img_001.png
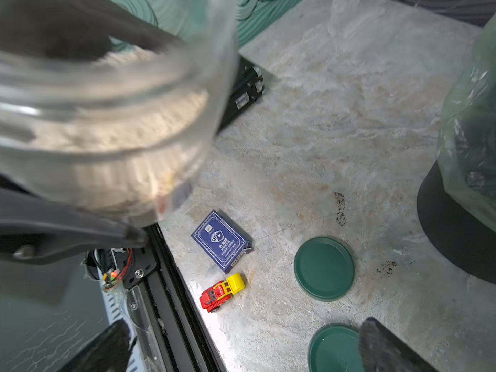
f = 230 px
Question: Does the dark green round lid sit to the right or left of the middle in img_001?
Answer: right

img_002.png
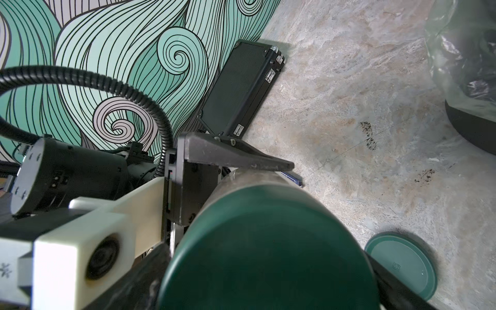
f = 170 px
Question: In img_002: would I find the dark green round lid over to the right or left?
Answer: right

